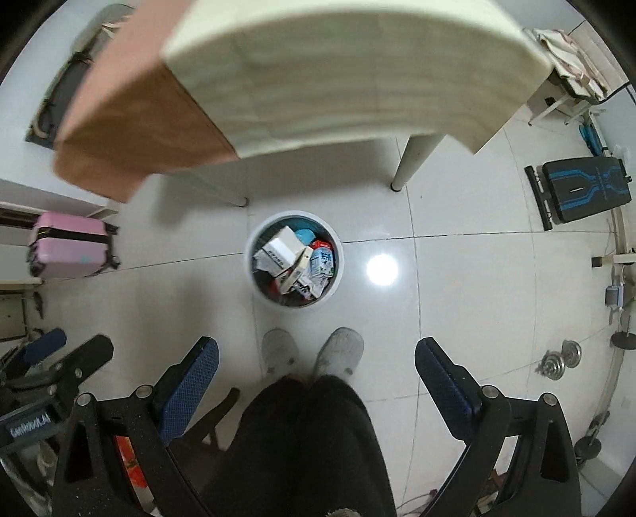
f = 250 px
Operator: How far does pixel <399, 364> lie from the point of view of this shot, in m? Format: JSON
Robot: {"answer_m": 0.819}
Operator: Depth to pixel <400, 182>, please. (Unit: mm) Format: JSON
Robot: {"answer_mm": 736}
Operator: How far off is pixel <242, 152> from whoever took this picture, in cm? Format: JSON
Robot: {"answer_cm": 39.8}
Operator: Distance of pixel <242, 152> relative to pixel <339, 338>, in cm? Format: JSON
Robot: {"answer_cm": 64.9}
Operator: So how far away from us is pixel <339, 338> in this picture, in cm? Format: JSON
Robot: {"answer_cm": 81.5}
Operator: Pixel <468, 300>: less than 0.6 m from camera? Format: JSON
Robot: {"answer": false}
